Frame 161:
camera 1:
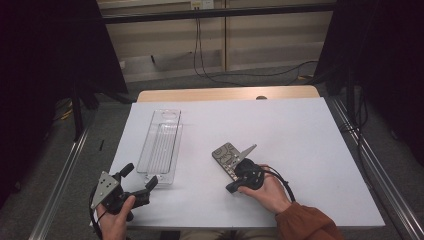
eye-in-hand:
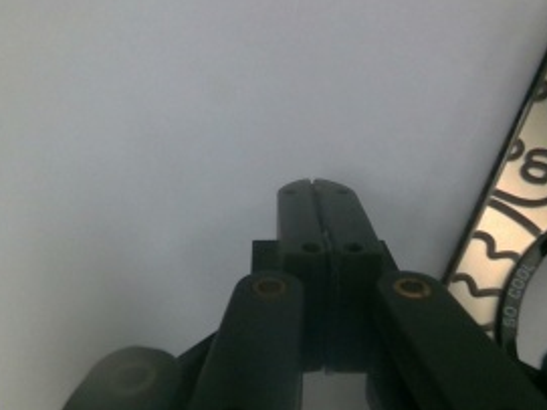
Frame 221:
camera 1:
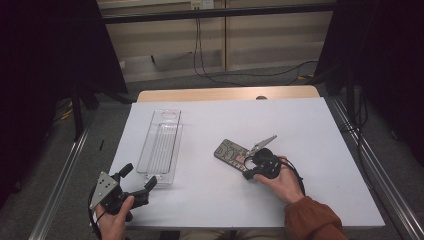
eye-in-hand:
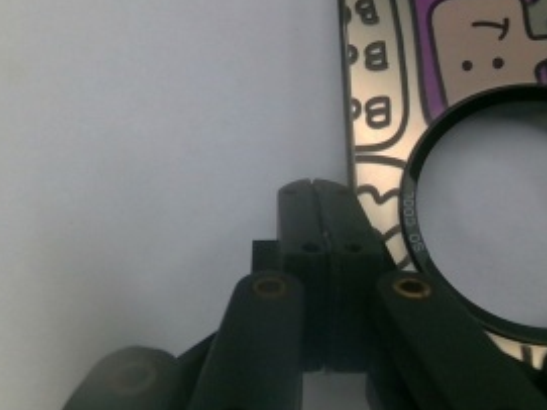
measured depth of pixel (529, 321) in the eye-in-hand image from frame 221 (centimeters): 8.8
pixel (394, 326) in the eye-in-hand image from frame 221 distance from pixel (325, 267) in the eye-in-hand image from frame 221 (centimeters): 1.7
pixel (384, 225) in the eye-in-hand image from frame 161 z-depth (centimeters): 11.1
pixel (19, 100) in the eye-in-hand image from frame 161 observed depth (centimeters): 15.2
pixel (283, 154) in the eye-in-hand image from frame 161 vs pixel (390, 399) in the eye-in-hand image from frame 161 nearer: pixel (390, 399) in the eye-in-hand image from frame 161
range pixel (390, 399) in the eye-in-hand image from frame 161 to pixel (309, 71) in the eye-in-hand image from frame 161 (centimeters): 9.1
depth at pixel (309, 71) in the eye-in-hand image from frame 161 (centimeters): 12.6
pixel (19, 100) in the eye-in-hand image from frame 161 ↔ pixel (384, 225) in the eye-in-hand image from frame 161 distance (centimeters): 13.1
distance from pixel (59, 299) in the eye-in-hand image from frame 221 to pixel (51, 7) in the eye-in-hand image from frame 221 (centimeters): 10.1
